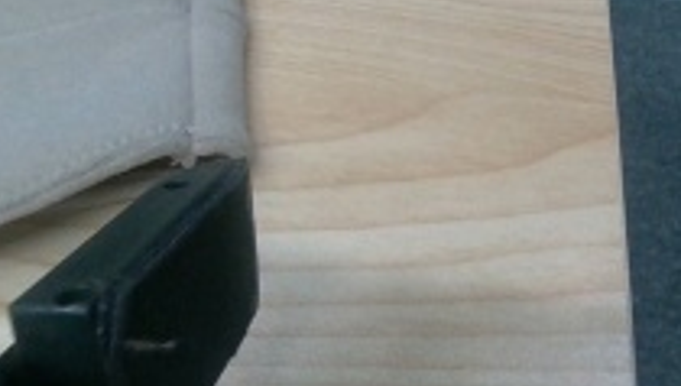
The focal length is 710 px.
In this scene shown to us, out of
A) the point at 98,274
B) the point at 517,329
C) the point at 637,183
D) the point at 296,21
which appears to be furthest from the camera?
the point at 637,183

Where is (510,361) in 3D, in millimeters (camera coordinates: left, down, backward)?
(-29, 29, -119)

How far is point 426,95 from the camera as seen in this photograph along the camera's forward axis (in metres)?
0.161

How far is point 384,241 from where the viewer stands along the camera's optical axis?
137 millimetres

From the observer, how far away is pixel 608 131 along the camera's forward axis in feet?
0.494

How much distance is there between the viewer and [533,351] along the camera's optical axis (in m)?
0.119

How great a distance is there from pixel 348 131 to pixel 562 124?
0.157 ft

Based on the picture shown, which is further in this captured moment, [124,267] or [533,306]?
[533,306]

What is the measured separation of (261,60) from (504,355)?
0.301 ft

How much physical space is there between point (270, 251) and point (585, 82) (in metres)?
0.083

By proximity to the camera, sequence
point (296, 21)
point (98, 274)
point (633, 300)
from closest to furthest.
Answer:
point (98, 274) < point (296, 21) < point (633, 300)

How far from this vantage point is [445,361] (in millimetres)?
120

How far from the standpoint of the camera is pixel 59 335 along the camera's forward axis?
6.6cm

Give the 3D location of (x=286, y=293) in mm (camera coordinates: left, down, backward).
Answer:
(9, 18, -131)

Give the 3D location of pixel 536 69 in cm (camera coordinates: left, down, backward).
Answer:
(-4.7, -3.0, -16.4)

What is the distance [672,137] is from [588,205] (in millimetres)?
883

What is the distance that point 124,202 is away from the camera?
0.148m

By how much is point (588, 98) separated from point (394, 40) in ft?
0.163

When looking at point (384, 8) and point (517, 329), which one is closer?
point (517, 329)

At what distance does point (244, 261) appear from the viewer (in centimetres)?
9.3

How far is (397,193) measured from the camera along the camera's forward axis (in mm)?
144

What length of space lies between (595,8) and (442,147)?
0.216 ft

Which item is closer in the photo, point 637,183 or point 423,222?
point 423,222
